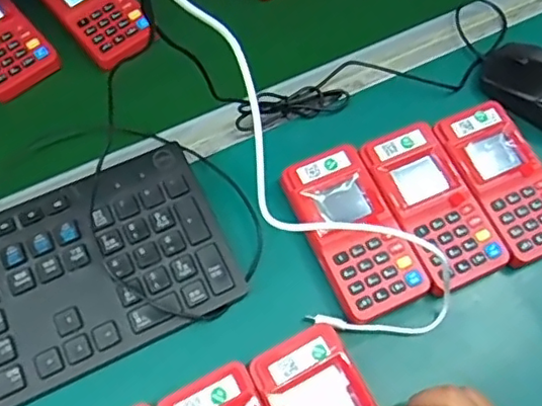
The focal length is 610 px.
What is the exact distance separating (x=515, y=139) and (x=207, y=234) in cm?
23.9

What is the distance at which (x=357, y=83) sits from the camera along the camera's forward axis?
1.654 feet

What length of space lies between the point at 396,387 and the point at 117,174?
0.241m

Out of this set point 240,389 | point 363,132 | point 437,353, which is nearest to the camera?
point 240,389

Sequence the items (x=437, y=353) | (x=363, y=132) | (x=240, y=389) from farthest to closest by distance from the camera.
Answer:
(x=363, y=132) → (x=437, y=353) → (x=240, y=389)

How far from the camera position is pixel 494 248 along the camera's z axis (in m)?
0.434

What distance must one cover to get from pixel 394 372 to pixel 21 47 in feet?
1.254

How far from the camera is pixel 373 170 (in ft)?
1.478

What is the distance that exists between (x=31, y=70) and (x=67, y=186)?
12.3 centimetres

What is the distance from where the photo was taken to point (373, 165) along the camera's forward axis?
452mm

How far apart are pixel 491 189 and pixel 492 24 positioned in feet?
0.554

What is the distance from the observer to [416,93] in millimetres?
490

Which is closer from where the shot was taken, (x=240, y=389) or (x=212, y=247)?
(x=240, y=389)

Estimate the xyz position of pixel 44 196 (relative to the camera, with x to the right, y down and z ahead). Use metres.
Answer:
(-0.160, -0.004, 0.429)

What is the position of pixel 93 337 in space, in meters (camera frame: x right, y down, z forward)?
(-0.115, 0.086, 0.400)

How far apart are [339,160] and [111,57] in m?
0.210

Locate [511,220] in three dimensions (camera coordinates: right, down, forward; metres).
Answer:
(0.169, 0.011, 0.440)

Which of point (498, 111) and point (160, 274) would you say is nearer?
point (160, 274)

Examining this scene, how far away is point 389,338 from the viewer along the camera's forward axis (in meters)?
0.421

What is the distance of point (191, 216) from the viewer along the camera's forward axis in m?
0.433

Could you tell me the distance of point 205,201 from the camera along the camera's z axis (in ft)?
1.439

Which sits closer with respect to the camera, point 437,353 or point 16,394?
point 16,394

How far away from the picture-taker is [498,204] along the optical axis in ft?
1.460
